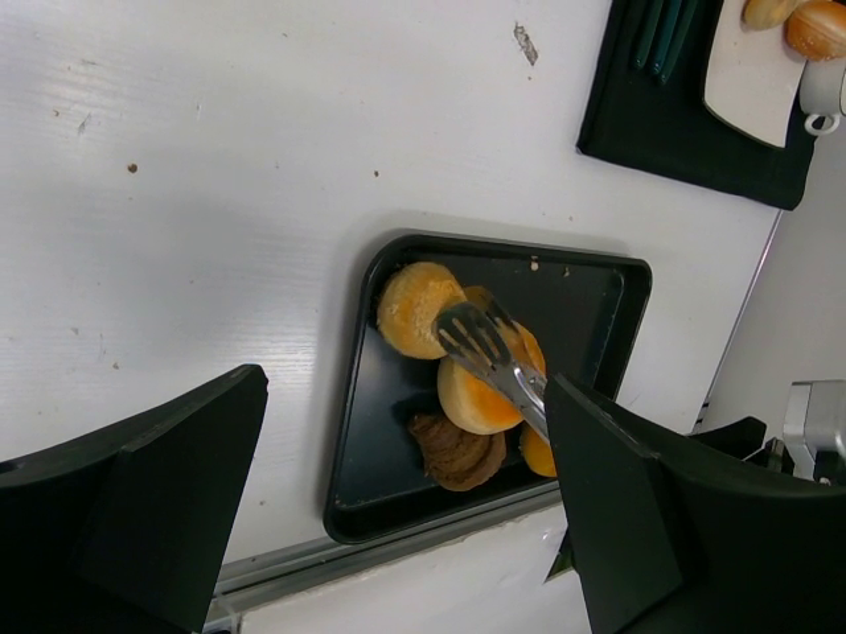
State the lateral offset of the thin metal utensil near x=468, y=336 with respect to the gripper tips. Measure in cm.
To be in line with the thin metal utensil near x=468, y=336, the fingertips should slide 3 cm right.
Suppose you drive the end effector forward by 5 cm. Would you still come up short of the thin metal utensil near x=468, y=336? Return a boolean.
true
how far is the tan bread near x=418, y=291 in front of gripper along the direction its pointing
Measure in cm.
The forward distance from the fingertips along the approach axis to the tan bread near x=418, y=291 is 15 cm.
